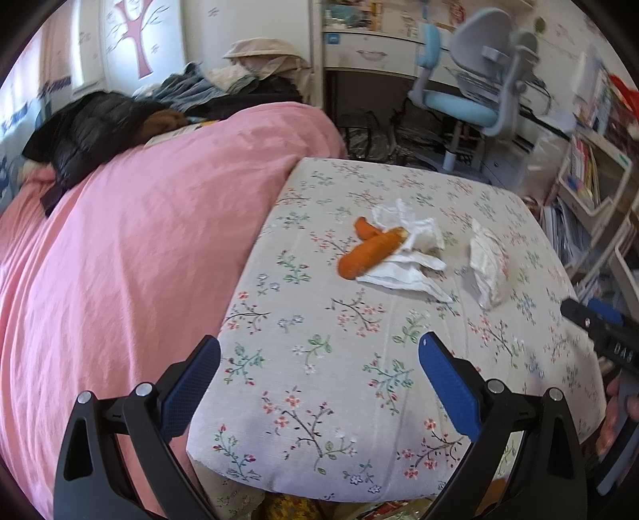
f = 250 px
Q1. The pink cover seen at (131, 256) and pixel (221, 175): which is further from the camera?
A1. pixel (221, 175)

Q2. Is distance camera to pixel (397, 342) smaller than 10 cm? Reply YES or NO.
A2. NO

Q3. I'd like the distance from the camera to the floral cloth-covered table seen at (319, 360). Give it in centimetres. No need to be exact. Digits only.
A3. 20

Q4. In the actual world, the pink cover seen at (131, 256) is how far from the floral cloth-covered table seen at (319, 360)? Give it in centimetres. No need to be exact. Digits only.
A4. 23

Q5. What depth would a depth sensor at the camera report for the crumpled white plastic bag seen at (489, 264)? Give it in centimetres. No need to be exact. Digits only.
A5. 22

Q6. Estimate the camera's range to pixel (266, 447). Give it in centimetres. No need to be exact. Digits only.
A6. 15

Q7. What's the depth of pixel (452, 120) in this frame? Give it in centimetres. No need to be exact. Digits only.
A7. 127

